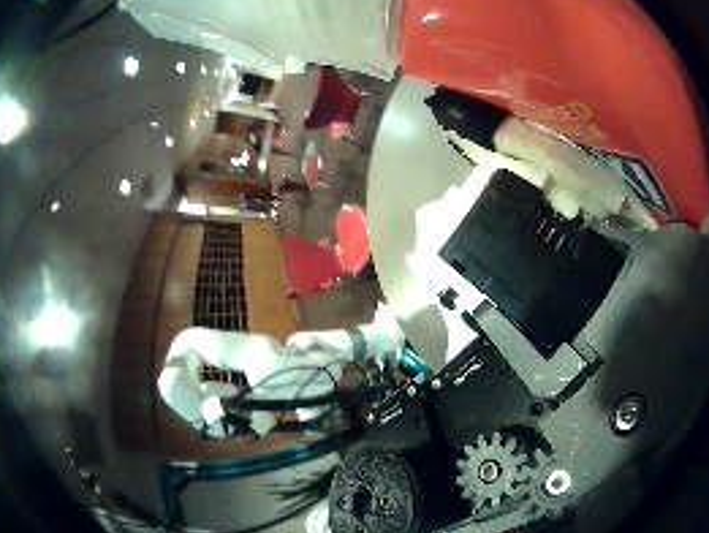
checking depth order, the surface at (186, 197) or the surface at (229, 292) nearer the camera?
the surface at (229, 292)
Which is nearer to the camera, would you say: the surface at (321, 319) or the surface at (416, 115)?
the surface at (416, 115)
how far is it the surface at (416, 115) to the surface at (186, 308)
12.1 feet
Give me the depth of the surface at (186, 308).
8.6 feet
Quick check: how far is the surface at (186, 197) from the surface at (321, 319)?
15.4 feet
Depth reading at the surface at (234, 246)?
12.4 feet
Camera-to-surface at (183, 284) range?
9.2 feet
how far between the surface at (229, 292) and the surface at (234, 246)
3.6 feet
